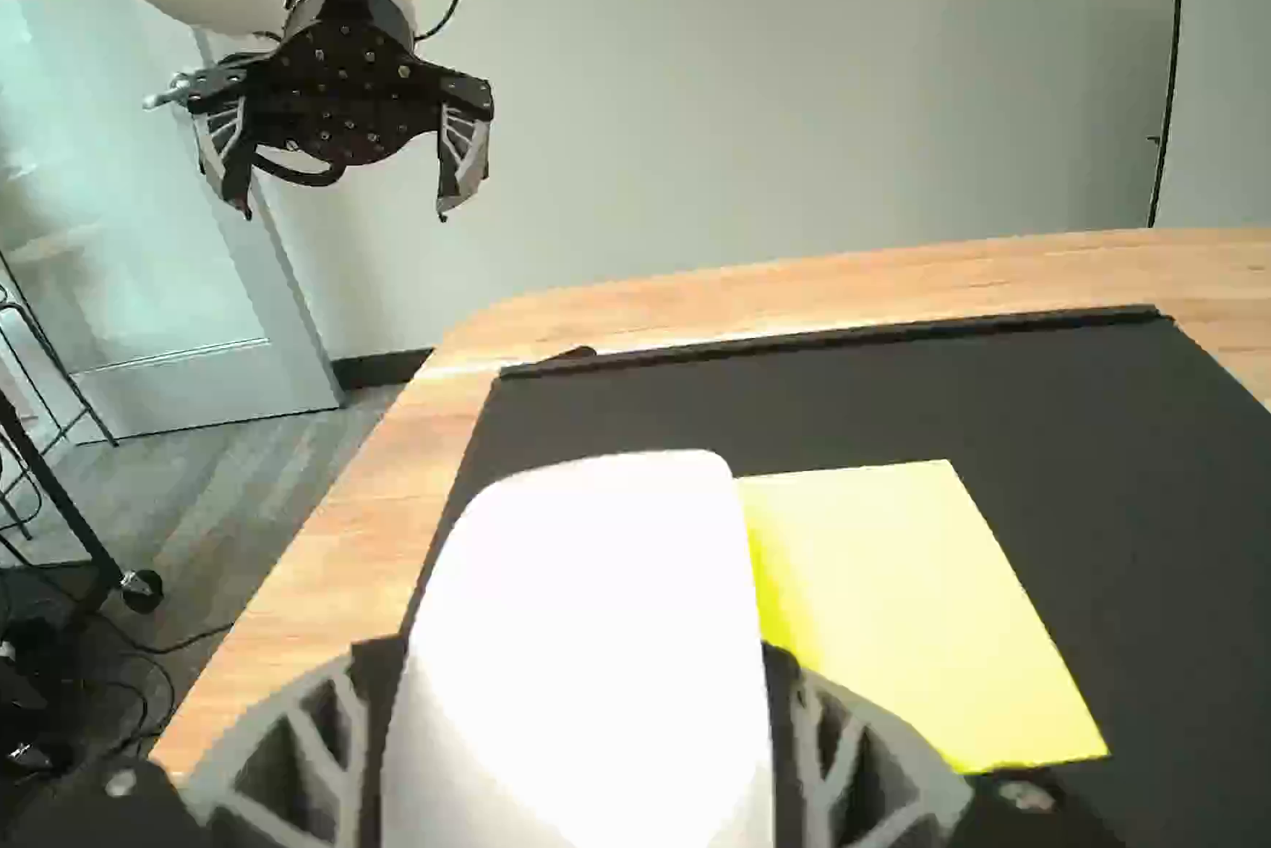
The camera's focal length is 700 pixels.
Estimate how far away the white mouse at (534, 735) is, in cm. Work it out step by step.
True size ≈ 5.2 cm
Endpoints: (388, 735), (769, 735)
Apparent size = 769 - 388 = 381 px
Distance = focal length * true size / apparent size = 700 * 5.2 / 381 = 9.6 cm
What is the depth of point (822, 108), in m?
1.649
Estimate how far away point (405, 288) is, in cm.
206.5
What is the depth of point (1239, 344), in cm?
42.4
